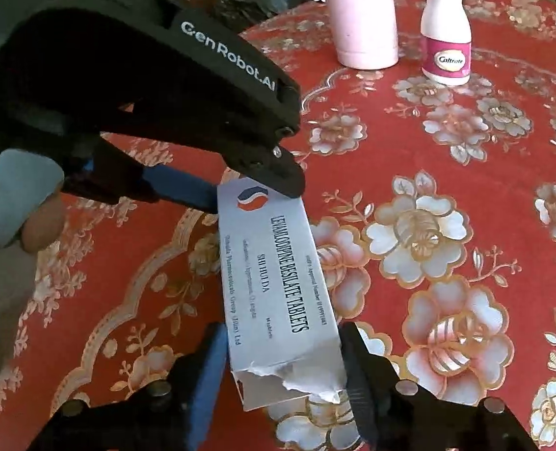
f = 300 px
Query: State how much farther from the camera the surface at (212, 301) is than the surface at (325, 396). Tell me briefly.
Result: Just about 0.053 m.
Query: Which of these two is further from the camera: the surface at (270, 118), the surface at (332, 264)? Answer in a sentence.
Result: The surface at (332, 264) is further away.
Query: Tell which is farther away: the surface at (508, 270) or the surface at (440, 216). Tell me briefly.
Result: The surface at (440, 216).
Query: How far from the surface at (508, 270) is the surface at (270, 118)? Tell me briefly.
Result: ~0.132 m
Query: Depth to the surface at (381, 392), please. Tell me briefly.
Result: Close to 0.071 m.
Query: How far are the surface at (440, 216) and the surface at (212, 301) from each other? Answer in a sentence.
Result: They're about 0.131 m apart.
